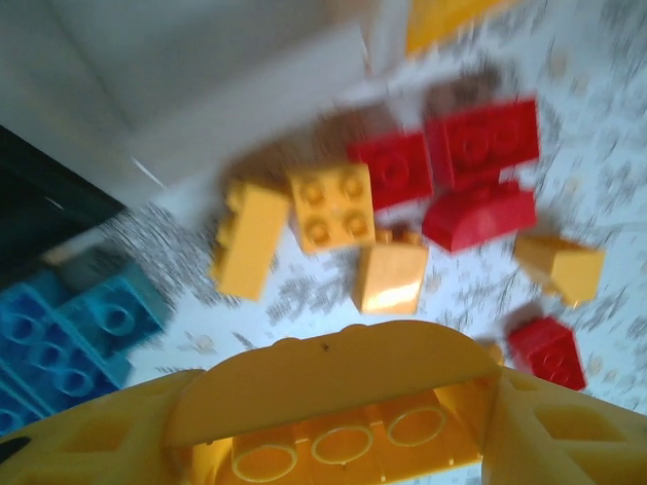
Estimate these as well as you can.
1. Depth order question: does the surface at (113, 312) come after the orange brick at pixel (346, 453) going away from the camera? Return a boolean.
true
2. Which is at a greater distance from the camera, the surface at (191, 111) or the surface at (479, 112)?
surface at (479, 112)
3. Measured from the camera, is the surface at (122, 219) farther than the surface at (577, 127)? Return a boolean.
false
4. At what distance from the camera does the surface at (602, 196) appear? I need it in cm. Leave out the unit.
23.3
5. Please report the distance between the lens and the surface at (426, 45). I need it in cm. Leave out the unit.
15.4
